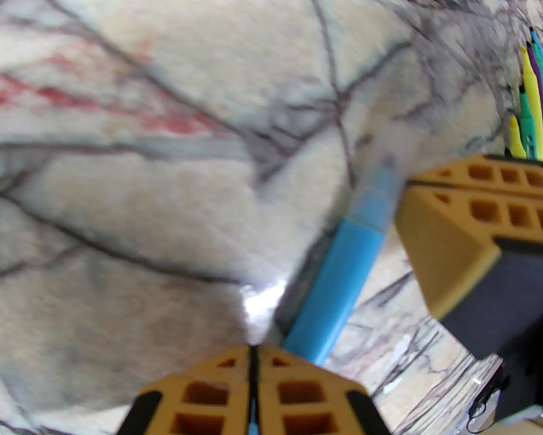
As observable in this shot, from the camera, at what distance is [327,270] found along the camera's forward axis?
97 millimetres

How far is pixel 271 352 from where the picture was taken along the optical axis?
8.3 centimetres

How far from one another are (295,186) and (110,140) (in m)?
0.05

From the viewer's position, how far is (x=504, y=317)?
69 mm

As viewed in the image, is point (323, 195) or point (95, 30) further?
point (323, 195)

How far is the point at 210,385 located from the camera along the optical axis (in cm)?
7.0

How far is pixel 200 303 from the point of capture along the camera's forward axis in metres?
0.09

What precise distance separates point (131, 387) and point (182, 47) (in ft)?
0.33

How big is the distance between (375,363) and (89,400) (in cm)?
12.4

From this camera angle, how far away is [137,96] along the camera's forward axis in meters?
0.07

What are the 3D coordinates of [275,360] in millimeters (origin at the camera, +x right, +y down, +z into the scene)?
(2, 39, 80)

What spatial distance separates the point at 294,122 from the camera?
0.284 feet

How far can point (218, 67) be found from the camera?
0.239 ft

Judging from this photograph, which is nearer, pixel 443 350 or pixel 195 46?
pixel 195 46

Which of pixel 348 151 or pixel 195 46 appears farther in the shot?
pixel 348 151

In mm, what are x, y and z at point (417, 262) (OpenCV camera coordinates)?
(45, 14, 89)

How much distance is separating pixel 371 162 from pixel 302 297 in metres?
0.05
